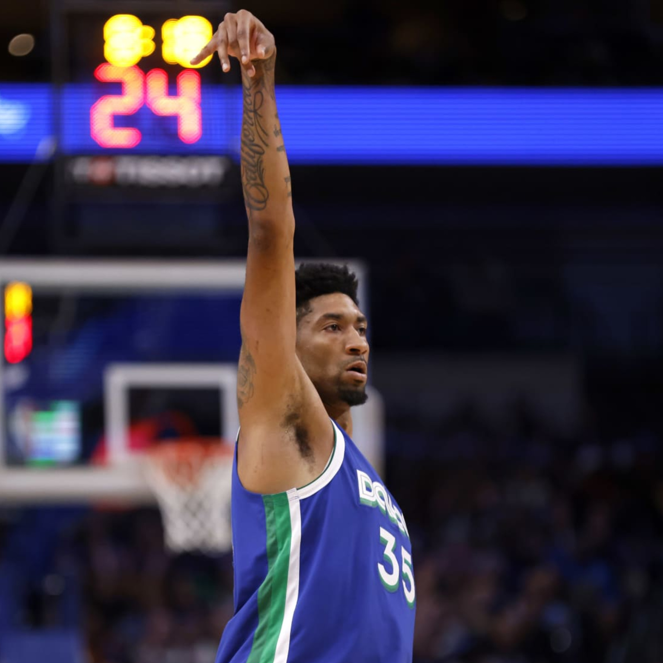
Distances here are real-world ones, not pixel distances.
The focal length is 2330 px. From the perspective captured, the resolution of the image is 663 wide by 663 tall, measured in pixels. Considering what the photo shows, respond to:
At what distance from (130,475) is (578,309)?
11.3 meters

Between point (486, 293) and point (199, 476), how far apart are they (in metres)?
10.8

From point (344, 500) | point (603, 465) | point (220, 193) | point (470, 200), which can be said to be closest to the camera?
point (344, 500)

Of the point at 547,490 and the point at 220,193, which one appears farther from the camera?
the point at 547,490

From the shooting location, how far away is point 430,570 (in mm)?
21408

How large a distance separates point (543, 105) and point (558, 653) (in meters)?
4.85

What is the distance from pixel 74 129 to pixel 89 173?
261 mm

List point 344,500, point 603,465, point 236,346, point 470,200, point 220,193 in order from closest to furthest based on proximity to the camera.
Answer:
point 344,500 → point 220,193 → point 236,346 → point 470,200 → point 603,465

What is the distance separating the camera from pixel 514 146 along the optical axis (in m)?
19.3

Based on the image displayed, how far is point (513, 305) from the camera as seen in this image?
83.9ft

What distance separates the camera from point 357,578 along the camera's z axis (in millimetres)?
5004

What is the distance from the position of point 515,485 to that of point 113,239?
414 inches

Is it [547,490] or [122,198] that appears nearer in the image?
[122,198]

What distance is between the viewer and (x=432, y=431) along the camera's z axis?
2488 cm

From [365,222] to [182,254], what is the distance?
26.1ft

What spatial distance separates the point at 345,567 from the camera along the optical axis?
4.99 metres

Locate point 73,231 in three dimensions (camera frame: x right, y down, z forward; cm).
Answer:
(-166, -65, 1503)

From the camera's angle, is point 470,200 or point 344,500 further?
point 470,200

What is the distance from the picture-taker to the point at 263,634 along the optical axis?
5.02 m

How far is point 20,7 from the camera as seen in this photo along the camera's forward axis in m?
21.8

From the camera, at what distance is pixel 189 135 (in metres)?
13.1

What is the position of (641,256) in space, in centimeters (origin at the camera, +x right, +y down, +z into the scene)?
(344, -83, 2594)

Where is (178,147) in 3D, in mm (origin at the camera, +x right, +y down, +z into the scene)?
(-857, -1031, 13046)
